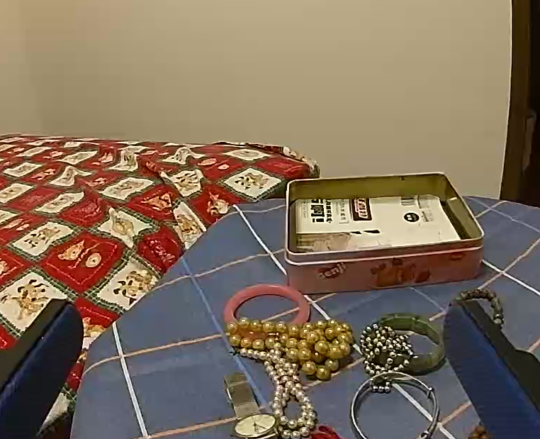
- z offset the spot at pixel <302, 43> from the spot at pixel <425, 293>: 1111 mm
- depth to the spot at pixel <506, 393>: 77 mm
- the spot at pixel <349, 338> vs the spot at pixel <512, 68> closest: the spot at pixel <349, 338>
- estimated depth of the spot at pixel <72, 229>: 549 mm
